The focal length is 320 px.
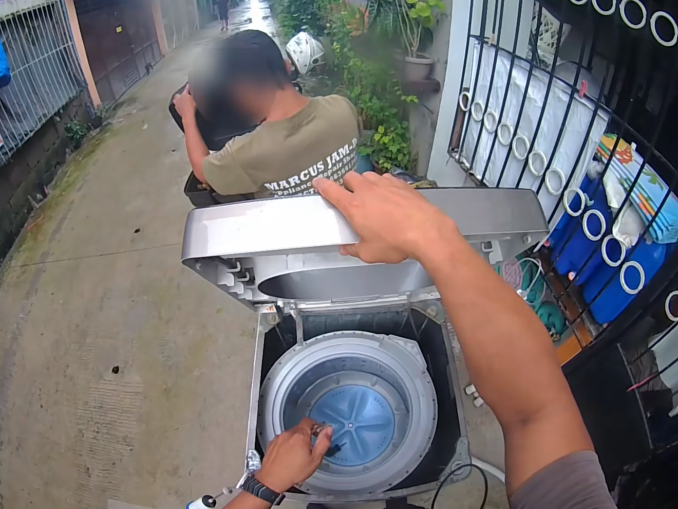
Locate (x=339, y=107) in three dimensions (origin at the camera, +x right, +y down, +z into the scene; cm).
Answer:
(0.8, -36.7, 73.7)

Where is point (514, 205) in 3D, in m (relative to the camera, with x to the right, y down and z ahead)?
(0.550, -0.143, 0.872)

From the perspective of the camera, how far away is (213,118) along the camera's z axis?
105.9cm

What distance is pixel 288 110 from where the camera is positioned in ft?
2.185

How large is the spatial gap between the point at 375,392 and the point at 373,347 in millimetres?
414

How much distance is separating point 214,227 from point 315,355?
56.9 centimetres

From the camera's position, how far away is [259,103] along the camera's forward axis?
0.660 metres

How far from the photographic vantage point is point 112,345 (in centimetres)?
151.0

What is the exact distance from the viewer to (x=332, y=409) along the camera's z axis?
1.132 m

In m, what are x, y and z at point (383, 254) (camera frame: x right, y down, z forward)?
(0.046, 0.000, 0.327)

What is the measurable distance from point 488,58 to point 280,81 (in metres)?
0.908

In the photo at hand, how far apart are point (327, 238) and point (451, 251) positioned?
163 mm

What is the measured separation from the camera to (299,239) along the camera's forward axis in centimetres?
39.2

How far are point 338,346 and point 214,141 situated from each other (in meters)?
0.970

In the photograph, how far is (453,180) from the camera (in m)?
1.702

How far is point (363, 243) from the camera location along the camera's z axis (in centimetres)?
33.7

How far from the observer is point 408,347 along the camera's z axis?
83.9 cm
